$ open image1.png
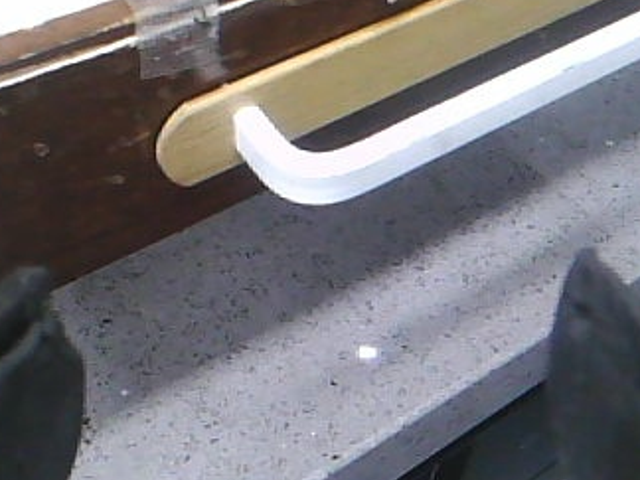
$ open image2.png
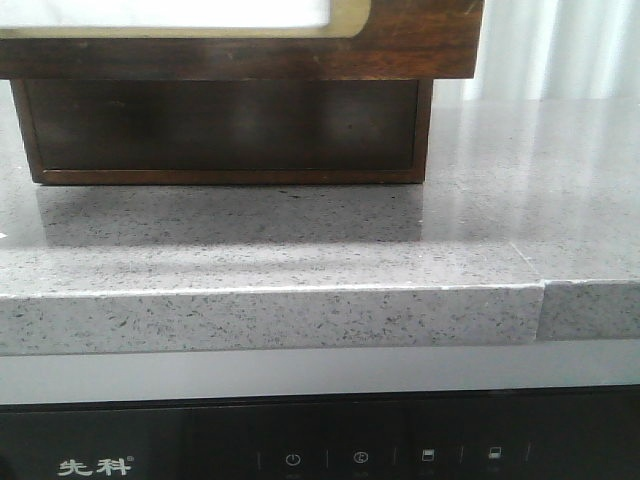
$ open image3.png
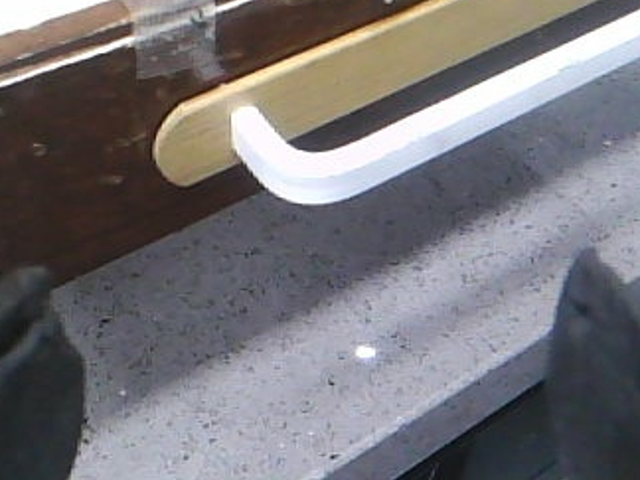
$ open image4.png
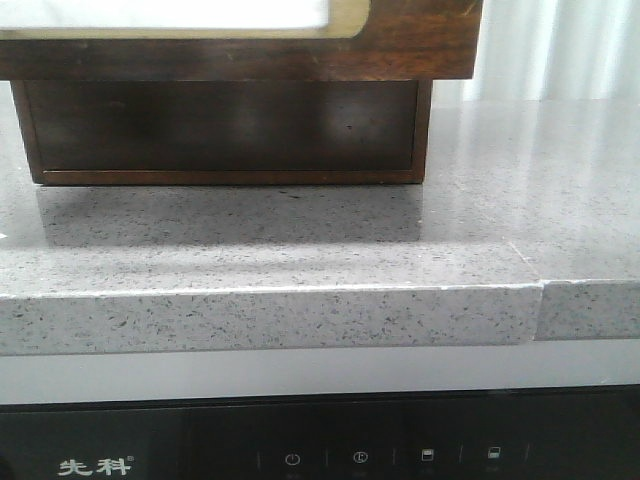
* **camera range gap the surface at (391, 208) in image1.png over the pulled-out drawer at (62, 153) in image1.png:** 19.4cm.
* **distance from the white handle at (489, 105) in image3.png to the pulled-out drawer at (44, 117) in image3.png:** 10.7cm.
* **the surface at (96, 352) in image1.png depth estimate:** 37.3cm.
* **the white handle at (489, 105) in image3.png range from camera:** 24.0cm.
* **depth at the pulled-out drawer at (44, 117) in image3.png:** 21.0cm.
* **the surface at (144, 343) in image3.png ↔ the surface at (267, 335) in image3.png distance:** 4.7cm.
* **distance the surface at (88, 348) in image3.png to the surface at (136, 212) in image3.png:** 13.8cm.
